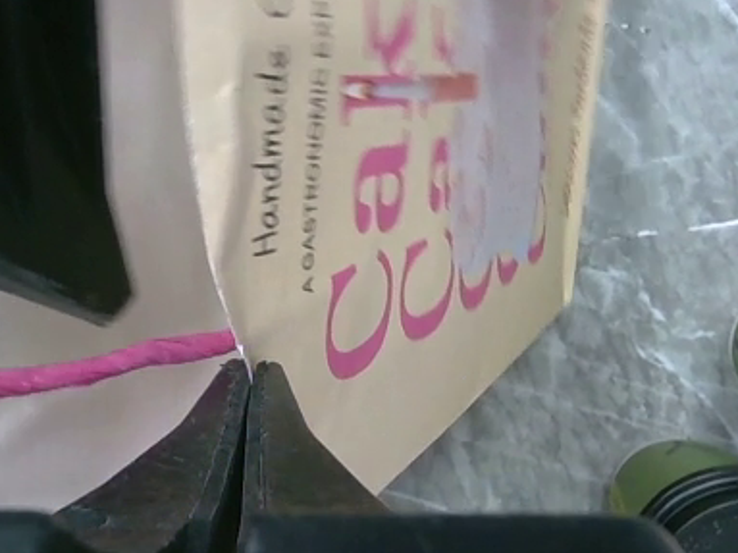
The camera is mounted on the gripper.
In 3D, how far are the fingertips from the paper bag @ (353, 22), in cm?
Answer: 7.2cm
